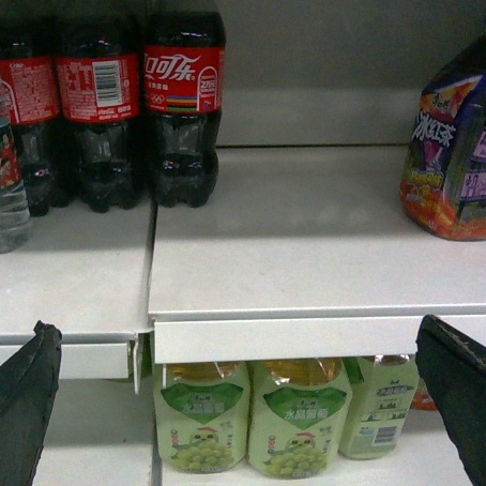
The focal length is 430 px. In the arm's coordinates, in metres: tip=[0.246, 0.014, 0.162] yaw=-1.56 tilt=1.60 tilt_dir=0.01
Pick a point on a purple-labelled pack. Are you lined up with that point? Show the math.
Purple-labelled pack: pixel (470, 142)
Where the gripper would land, going straight down: below the picture
Offset right in the picture ≈ 0.214 m
Offset up in the picture ≈ 0.274 m
Picture right, in the arm's axes = (cos(yaw), sin(yaw)) = (cos(-1.56), sin(-1.56)) = (0.011, -1.000)
Picture up, in the arm's axes = (-sin(yaw), cos(yaw)) = (1.000, 0.011)
Move = offset right × picture right + offset up × picture up = 0.214 × (0.011, -1.000) + 0.274 × (1.000, 0.011) = (0.276, -0.211) m
Target = tip + move = (0.246, 0.014) + (0.276, -0.211) = (0.522, -0.197) m
Length of the move = √(0.276² + (-0.211)²) = 0.347 m
Lined up (within 0.02 m)? 0.347 ≥ 0.02, so no
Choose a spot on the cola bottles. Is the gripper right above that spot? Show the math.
Cola bottles: pixel (181, 105)
Where the gripper would land, going straight down: below the picture
Offset right in the picture ≈ -0.026 m
Offset up in the picture ≈ 0.330 m
Picture right, in the arm's axes = (cos(yaw), sin(yaw)) = (cos(-1.56), sin(-1.56)) = (0.011, -1.000)
Picture up, in the arm's axes = (-sin(yaw), cos(yaw)) = (1.000, 0.011)
Move = offset right × picture right + offset up × picture up = -0.026 × (0.011, -1.000) + 0.330 × (1.000, 0.011) = (0.330, 0.030) m
Target = tip + move = (0.246, 0.014) + (0.330, 0.030) = (0.576, 0.044) m
Length of the move = √(0.330² + 0.030²) = 0.331 m
Lined up (within 0.02 m)? 0.331 ≥ 0.02, so no
